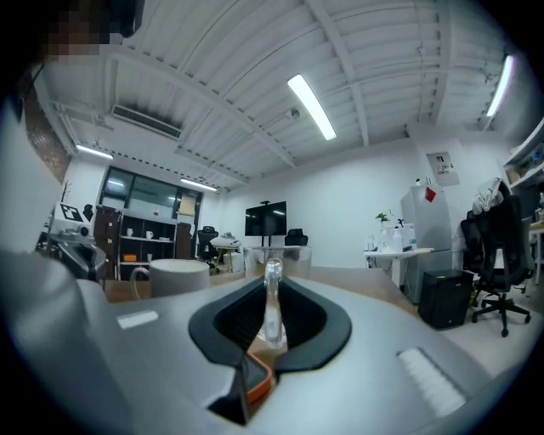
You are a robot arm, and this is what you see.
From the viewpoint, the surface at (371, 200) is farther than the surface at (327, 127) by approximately 0.35m.
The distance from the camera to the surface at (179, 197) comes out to 4.01m.
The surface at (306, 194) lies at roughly 2.91m from the camera.
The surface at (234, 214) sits 4.45m from the camera.
